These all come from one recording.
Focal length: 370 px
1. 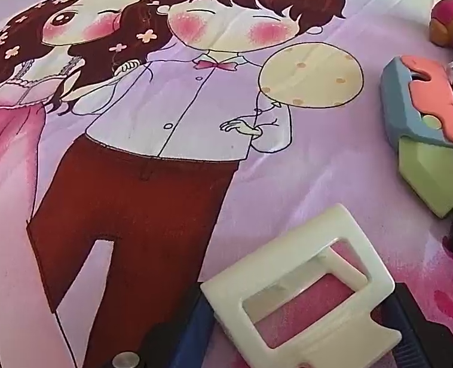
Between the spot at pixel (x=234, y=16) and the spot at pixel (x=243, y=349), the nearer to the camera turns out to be the spot at pixel (x=243, y=349).
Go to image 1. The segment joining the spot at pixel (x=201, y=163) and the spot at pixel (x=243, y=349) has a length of 86 millimeters.
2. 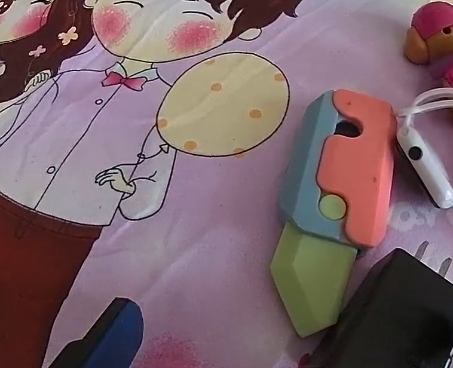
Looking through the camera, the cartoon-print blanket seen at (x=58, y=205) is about 150 millimeters away.
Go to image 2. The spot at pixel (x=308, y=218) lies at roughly 129 millimeters from the camera.
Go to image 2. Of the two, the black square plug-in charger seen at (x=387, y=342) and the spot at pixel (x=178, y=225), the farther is the spot at pixel (x=178, y=225).
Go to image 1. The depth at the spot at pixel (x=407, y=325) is 84 millimeters.
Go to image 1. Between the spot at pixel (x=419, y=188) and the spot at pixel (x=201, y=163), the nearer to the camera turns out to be the spot at pixel (x=419, y=188).
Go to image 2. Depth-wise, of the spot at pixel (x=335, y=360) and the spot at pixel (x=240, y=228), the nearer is the spot at pixel (x=335, y=360).
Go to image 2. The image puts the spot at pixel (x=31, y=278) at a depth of 135 millimeters.
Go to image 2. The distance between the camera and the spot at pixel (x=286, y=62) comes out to 182 millimeters.
